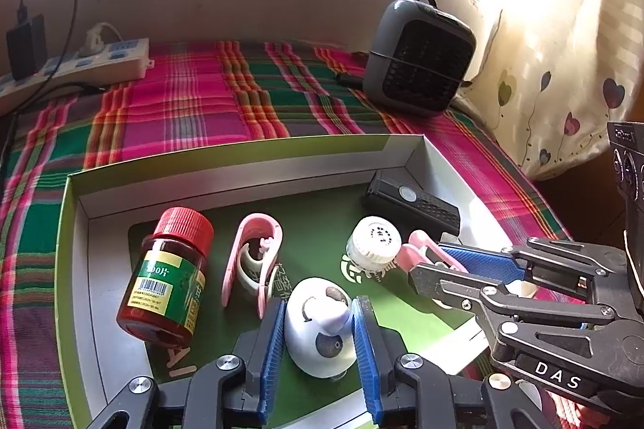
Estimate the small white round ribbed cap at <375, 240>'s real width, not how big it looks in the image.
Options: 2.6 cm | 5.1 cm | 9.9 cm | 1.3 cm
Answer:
2.6 cm
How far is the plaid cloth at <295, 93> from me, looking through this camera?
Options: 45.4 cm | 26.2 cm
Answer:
26.2 cm
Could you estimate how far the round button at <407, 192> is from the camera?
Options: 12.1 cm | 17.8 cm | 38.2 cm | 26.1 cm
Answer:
17.8 cm
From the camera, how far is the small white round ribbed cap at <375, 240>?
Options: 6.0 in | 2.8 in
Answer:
6.0 in
